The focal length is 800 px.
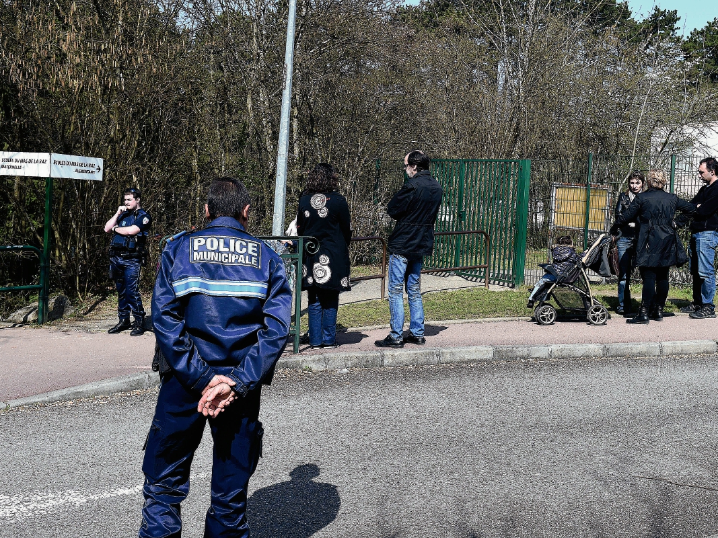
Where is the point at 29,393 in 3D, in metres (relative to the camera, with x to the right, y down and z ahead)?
(-2.78, 1.06, 6.79)

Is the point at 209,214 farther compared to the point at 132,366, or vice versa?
the point at 132,366

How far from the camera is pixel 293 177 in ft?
50.4

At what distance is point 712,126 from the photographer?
2496cm

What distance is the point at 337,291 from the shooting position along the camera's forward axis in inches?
328

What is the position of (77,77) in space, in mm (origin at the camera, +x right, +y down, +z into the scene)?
(-4048, -2759, 11514)

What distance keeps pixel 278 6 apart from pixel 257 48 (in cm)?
97

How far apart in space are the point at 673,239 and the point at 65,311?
26.4 ft

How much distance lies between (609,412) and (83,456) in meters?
4.17

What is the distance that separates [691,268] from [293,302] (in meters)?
5.55

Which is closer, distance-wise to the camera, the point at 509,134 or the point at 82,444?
the point at 82,444

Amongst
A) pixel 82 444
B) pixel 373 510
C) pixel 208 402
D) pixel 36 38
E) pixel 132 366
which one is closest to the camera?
pixel 208 402

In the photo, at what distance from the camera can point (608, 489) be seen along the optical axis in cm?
493

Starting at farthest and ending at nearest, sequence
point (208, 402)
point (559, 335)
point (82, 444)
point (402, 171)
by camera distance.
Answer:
point (402, 171), point (559, 335), point (82, 444), point (208, 402)

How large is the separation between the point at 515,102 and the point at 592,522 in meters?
17.8

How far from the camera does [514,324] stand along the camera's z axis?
10.2 meters

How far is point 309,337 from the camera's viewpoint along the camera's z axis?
851 centimetres

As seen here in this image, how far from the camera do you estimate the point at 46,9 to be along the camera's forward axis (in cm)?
1204

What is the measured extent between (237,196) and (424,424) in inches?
126

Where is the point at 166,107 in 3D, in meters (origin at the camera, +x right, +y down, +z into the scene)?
(-3.06, -2.58, 12.74)

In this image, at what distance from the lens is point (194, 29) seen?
14.2 meters

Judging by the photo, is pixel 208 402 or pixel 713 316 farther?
pixel 713 316

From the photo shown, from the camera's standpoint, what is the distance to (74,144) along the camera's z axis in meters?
11.7
